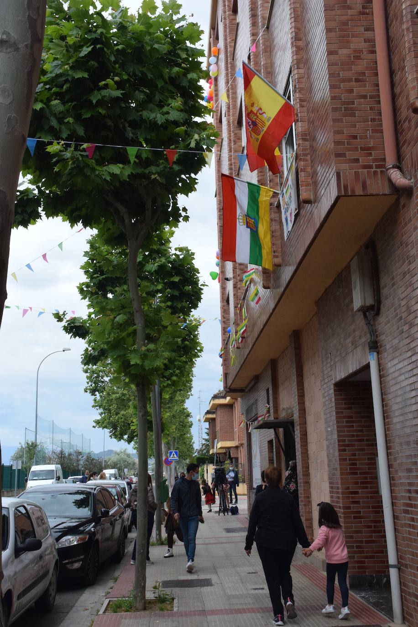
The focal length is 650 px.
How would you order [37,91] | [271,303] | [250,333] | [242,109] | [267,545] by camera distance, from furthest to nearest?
[242,109] > [250,333] > [271,303] > [37,91] > [267,545]

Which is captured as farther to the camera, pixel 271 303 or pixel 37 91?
pixel 271 303

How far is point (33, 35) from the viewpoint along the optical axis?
3.15m

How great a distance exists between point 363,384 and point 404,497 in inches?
112

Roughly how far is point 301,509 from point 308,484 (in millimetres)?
534

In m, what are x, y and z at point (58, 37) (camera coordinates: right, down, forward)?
(-2.04, -3.73, 8.76)

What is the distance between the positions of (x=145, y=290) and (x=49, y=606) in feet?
15.8

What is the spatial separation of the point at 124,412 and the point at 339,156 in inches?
1568

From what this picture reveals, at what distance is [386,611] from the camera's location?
7219mm

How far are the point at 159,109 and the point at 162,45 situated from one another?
85 cm

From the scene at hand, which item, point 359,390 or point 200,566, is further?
point 200,566

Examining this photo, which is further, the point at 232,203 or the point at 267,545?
the point at 232,203

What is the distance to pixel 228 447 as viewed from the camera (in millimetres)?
52844

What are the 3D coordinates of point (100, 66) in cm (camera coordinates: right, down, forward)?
(-145, -331, 869)

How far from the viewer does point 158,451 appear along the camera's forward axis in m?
17.0

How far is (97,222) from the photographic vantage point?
10.0m

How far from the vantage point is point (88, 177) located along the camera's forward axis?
8.62 metres

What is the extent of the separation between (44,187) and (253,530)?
5585 mm

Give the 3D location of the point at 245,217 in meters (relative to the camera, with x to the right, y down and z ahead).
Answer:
(0.55, -1.43, 9.66)

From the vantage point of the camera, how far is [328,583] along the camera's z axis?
7.27m

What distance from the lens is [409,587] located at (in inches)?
251

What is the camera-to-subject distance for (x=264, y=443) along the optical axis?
1783cm

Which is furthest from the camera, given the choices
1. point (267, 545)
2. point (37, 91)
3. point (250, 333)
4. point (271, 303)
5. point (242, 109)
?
point (242, 109)
